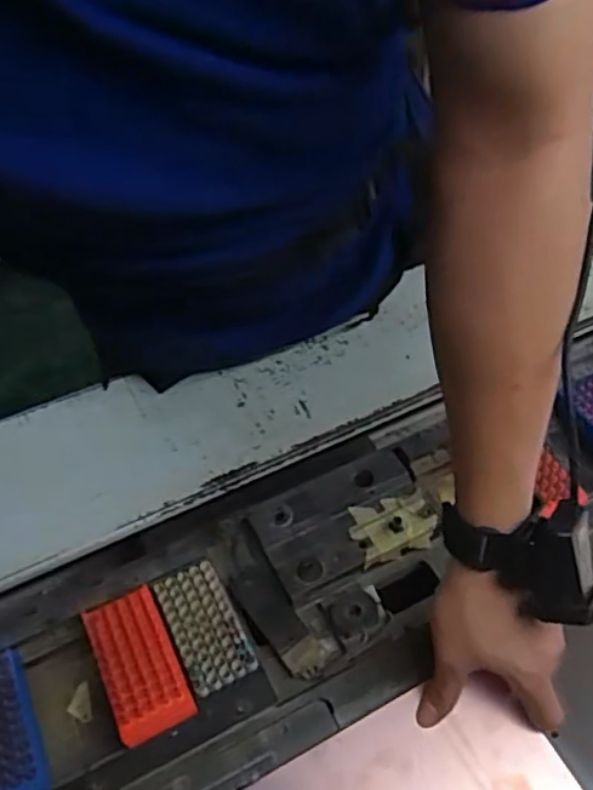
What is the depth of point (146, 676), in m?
0.510
